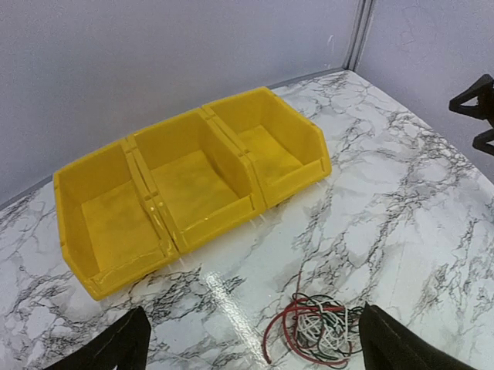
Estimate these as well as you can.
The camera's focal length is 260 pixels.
Compared with the yellow tray at pixel (199, 179), the jaws are further to the right in the image.
direction to move the yellow tray at pixel (199, 179) to reach the yellow bin at pixel (283, 146), left or right: right
